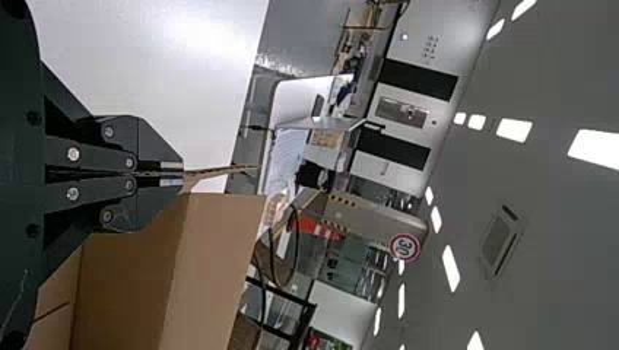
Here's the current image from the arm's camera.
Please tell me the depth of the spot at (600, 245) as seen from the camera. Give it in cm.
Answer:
Approximately 227.9 cm.
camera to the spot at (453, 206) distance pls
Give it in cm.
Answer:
Approximately 632.3 cm.
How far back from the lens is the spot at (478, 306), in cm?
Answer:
Approximately 381.3 cm.
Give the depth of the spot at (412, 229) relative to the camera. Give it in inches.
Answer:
Approximately 306.1 in.
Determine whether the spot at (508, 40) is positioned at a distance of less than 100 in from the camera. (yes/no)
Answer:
No.
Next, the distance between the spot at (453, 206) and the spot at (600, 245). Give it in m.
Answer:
Approximately 4.117 m.
